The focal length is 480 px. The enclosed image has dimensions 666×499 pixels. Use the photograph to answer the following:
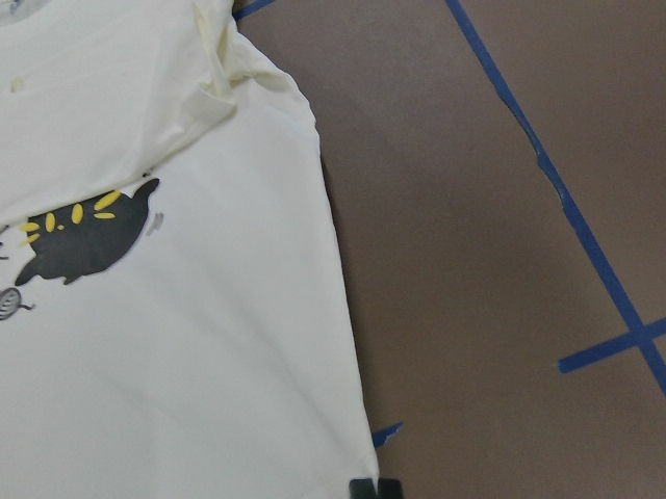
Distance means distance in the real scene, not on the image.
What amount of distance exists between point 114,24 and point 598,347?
1.707 feet

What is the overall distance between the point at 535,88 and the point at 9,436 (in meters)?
0.507

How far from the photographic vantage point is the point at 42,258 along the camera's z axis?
42.2 centimetres

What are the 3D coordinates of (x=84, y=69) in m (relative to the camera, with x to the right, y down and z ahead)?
(-0.246, -0.176, 0.473)

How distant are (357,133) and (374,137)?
0.015 metres

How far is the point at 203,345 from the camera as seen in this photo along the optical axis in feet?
1.194

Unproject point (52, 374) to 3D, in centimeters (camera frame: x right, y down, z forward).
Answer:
(-22.8, 10.3, 38.9)

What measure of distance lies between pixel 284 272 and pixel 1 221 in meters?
0.282

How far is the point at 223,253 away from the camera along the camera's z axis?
379 mm

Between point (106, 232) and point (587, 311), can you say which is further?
point (106, 232)

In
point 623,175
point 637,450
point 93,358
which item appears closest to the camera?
point 637,450

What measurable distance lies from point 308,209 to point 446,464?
0.214 meters

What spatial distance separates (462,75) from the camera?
399 mm

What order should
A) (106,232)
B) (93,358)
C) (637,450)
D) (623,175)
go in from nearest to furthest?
(637,450) < (623,175) < (93,358) < (106,232)

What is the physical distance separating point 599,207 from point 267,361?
0.268 meters

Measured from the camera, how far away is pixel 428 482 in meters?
0.341

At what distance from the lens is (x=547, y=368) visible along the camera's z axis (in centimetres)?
34.0

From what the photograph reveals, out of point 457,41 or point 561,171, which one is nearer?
point 561,171

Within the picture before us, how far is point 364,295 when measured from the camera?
37.7 cm

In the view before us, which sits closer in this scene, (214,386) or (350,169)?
(214,386)

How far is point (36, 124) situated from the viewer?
1.520 feet

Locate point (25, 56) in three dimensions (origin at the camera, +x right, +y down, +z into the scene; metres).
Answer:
(-0.322, -0.200, 0.499)

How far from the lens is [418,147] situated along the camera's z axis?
0.395 meters
